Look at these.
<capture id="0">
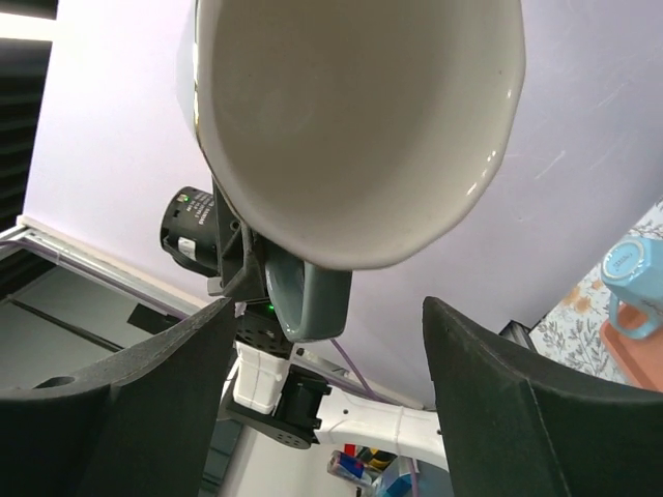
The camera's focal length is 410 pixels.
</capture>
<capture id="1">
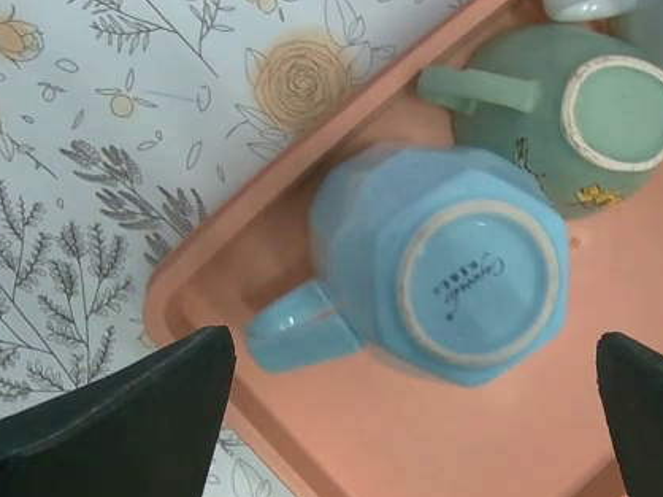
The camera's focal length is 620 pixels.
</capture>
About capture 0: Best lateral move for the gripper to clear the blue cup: left.
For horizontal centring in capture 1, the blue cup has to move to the left.
